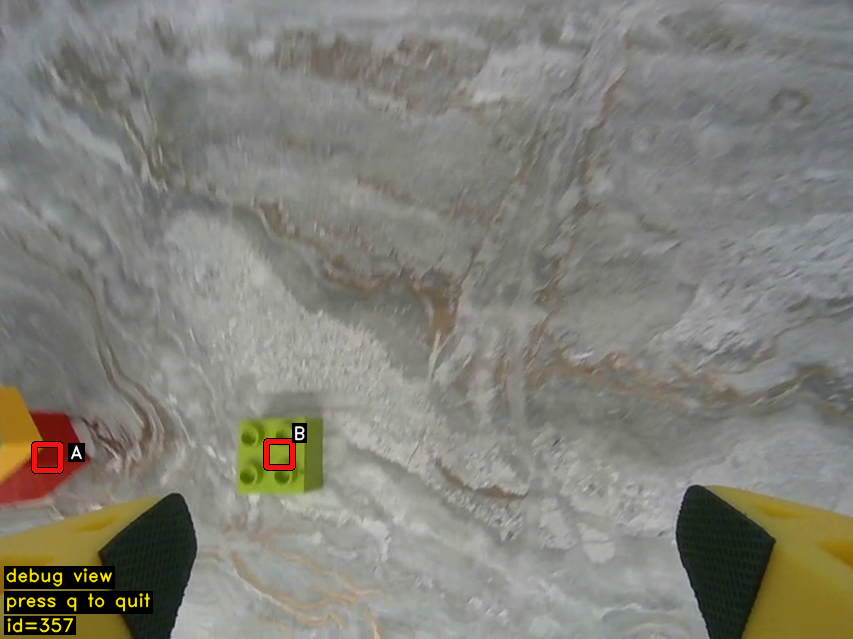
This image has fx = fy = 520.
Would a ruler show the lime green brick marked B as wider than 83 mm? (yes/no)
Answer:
no
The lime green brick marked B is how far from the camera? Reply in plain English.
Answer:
Seen from the camera, the lime green brick marked B lies at a depth of 221 mm.
